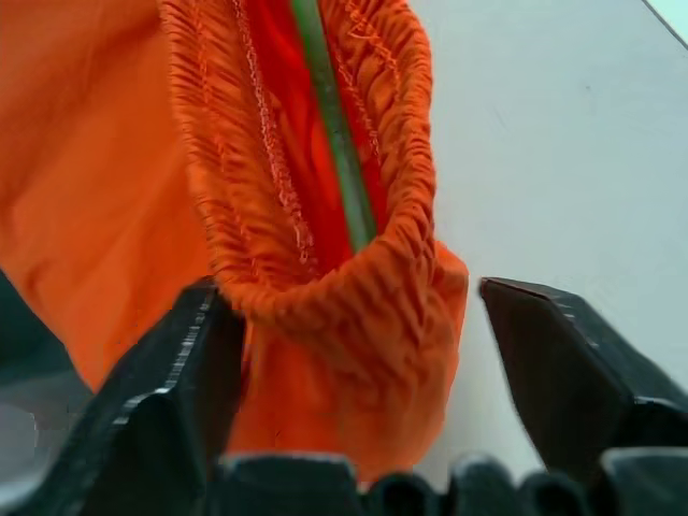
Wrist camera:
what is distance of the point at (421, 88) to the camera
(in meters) approximately 0.10 m
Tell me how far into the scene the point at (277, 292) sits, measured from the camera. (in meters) approximately 0.07 m
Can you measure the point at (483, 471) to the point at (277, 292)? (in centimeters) approximately 4 cm
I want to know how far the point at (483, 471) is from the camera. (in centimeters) approximately 6 cm
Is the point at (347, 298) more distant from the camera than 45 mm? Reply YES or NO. YES
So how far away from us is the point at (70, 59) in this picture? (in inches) approximately 7 in
